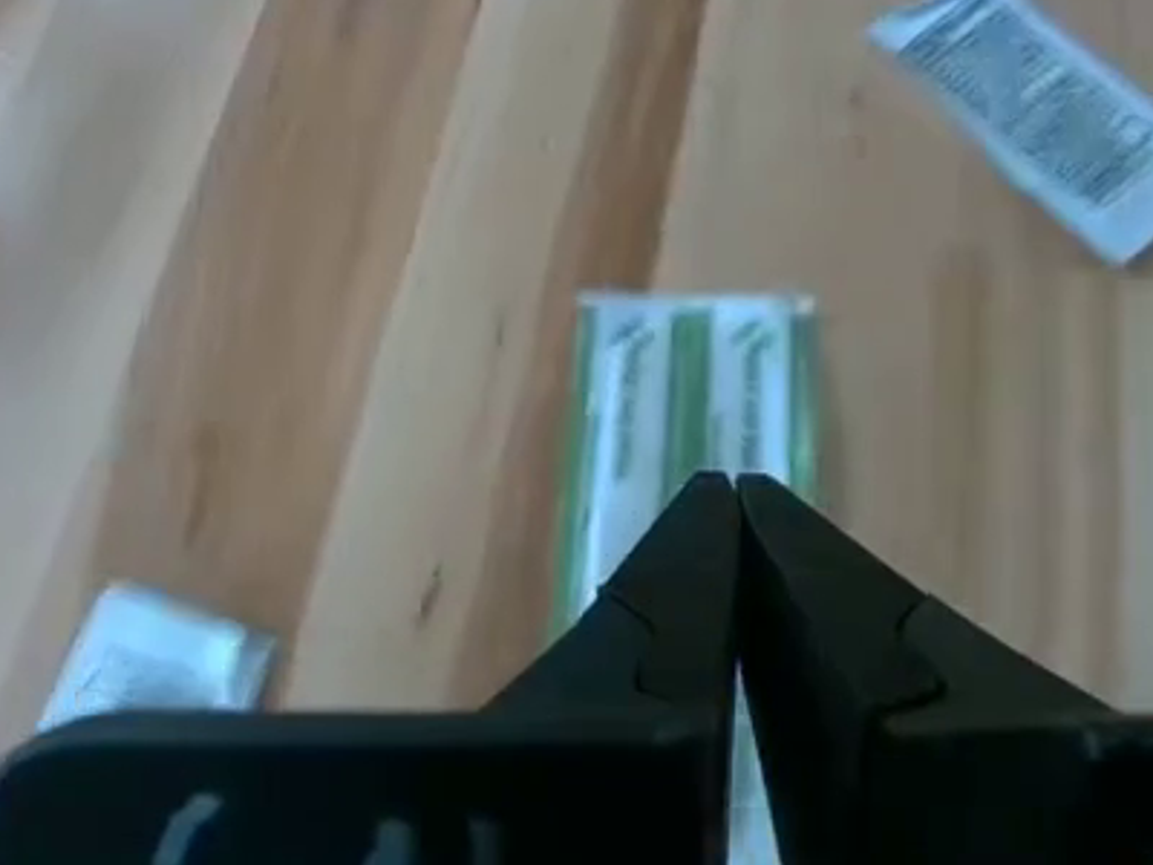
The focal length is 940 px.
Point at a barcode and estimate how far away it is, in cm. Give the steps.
Pixel: (987, 56)
Edges: (942, 17), (1136, 180)
Size in pixels = √((1136 − 942)² + (180 − 17)²) = 253 px
Physical size ≈ 4.7 cm
Distance from the camera = focal length × physical size ÷ size in pixels = 940 × 4.7 ÷ 253 = 17.5 cm
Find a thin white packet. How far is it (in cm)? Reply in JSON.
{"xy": [1085, 142], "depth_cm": 16.7}
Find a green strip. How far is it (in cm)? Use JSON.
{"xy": [577, 425], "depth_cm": 15.4}
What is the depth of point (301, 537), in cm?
15.0
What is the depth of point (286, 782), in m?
0.034
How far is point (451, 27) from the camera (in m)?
0.183
